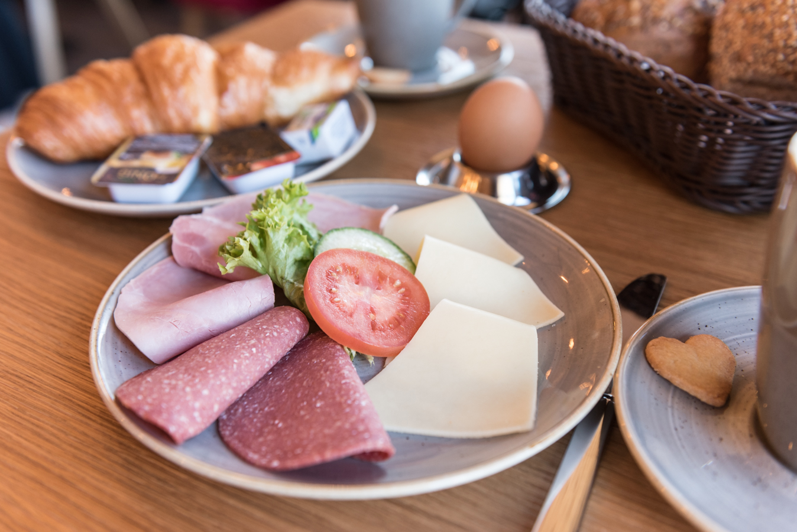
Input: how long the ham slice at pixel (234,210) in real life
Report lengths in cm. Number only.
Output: 11.7
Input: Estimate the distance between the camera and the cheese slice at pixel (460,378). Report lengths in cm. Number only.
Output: 27.2
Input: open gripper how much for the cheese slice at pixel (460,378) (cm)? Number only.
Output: 6.9
